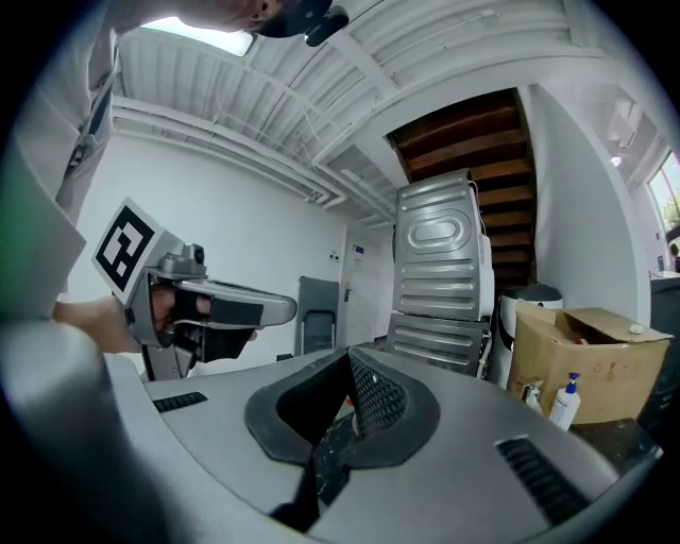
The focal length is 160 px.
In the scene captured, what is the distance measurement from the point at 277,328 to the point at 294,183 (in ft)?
6.055

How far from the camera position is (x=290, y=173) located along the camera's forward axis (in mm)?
1654

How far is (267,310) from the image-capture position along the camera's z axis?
0.122 metres

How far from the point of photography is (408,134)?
1.183 meters

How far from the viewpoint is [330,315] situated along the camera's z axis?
212.3cm

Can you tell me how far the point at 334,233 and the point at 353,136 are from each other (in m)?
1.417

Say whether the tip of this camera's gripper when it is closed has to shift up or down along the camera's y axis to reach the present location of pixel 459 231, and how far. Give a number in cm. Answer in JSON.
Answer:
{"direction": "up", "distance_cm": 25.6}

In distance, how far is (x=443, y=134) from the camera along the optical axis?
100.5 cm

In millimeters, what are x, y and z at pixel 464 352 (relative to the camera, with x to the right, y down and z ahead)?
(551, 372, 592)

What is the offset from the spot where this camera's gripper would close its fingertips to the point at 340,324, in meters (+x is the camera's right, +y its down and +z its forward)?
(-0.063, 0.790, 2.361)

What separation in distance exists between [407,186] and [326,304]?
164.1 centimetres

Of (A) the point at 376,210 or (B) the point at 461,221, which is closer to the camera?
(B) the point at 461,221

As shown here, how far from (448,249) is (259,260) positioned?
1.763 m

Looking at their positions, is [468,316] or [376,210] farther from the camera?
[376,210]

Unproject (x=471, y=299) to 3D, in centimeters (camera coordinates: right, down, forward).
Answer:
(57.9, 12.7, 62.1)

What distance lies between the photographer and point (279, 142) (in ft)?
4.915

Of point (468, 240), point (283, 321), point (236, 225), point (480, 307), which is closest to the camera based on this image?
point (283, 321)

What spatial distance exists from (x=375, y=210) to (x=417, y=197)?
187.7cm

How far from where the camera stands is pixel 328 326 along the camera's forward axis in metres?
2.080

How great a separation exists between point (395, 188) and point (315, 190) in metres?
1.185

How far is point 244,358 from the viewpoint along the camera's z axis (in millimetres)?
1453

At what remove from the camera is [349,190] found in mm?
2183

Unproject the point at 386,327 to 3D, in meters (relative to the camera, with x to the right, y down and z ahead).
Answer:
(0.898, 1.230, 3.336)

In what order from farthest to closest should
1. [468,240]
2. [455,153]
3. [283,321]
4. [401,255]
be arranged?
[455,153] > [401,255] > [468,240] > [283,321]

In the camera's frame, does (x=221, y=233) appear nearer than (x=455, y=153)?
No

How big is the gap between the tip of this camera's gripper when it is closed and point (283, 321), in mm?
55

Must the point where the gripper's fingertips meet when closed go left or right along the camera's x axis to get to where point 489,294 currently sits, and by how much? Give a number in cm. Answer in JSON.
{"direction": "right", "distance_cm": 67.1}
